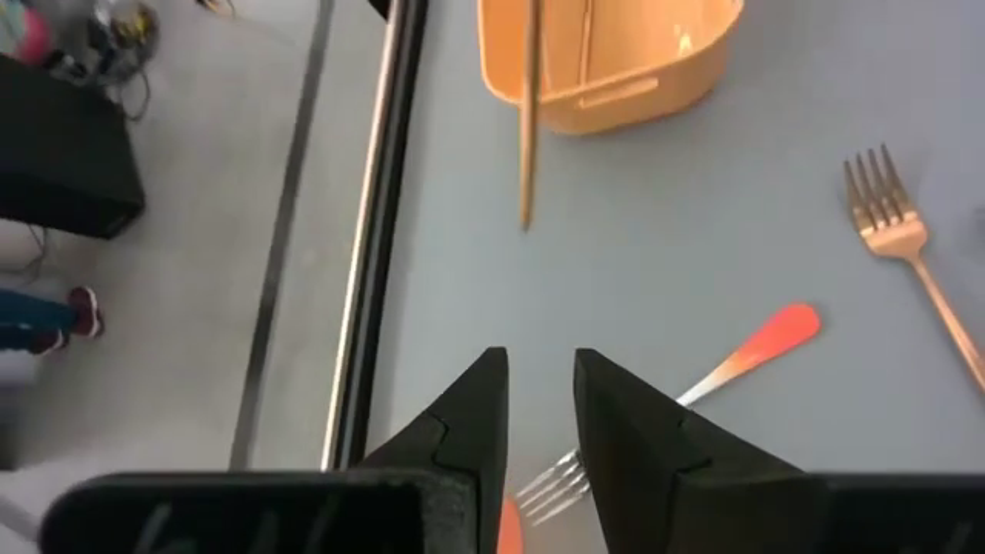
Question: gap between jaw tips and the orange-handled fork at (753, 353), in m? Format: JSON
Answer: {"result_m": 0.219}

